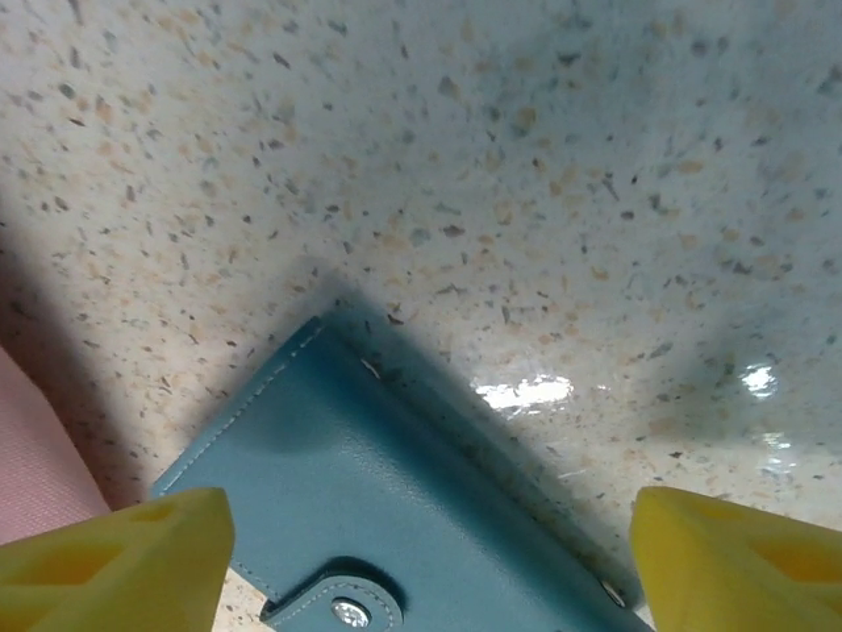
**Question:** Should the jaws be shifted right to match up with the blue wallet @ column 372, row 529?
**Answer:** nope

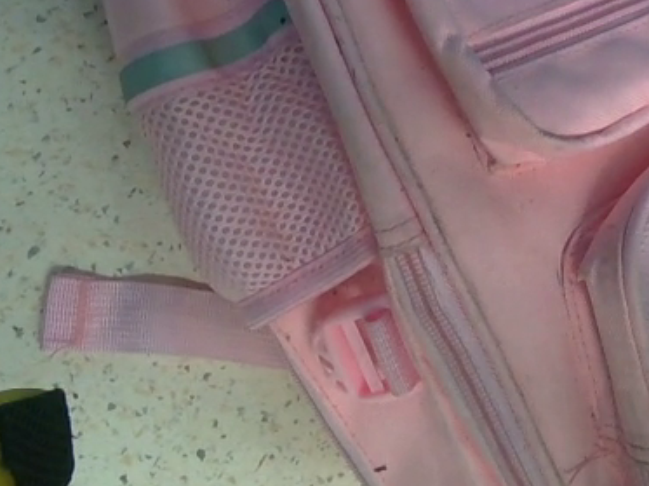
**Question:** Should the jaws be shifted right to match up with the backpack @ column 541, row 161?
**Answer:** yep

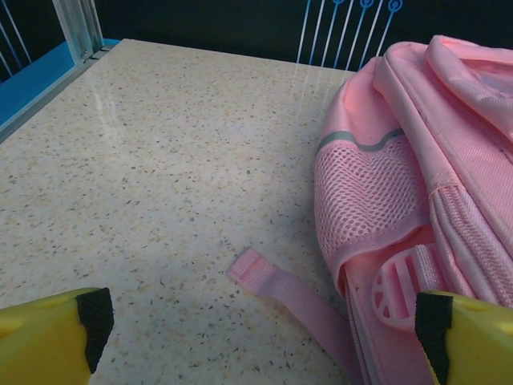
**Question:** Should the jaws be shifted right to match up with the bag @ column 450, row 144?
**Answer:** yep

